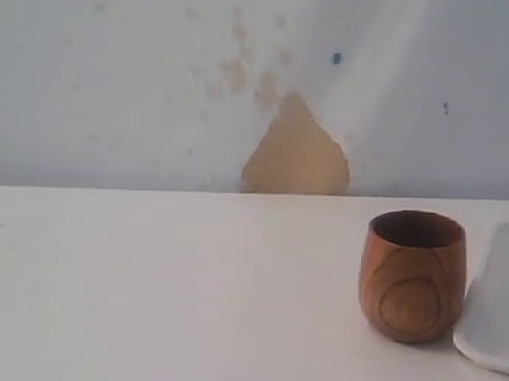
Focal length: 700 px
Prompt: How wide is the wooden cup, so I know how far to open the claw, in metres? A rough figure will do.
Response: 0.06

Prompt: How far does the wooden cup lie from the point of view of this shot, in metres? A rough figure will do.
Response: 0.39

